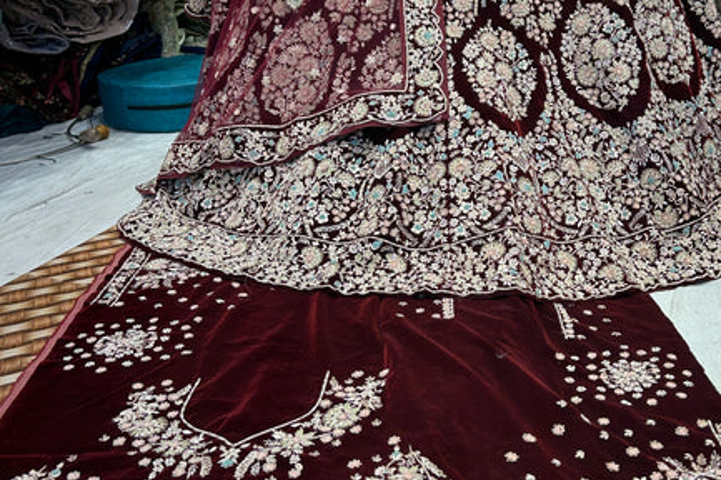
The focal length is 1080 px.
Input: How much more depth does the blue plastic tub seen at (150,94) have than the embroidered lehenga skirt seen at (523,69)? Reply in plain English.
Output: It's 0.84 metres farther away.
Input: Please determine how far apart the embroidered lehenga skirt seen at (523,69) and the blue plastic tub seen at (150,94) are. Reply in plain English.
Output: I get 1.31 metres.
Input: Give me the depth of pixel (540,235). Reply in plain English.
Output: 2.14 metres.
Input: Determine whether pixel (625,109) is positioned at a distance of less than 5 metres from the camera.
Output: Yes
Input: Estimate the distance between the camera and pixel (247,24). Reply in plain English.
Output: About 2.32 metres from the camera.
Input: Camera distance of pixel (522,239)? Reply in plain English.
Output: 2.11 metres, roughly.
Input: Give me the direct distance from pixel (540,235) to pixel (625,109). Reply in plain English.
Output: That's roughly 0.34 metres.
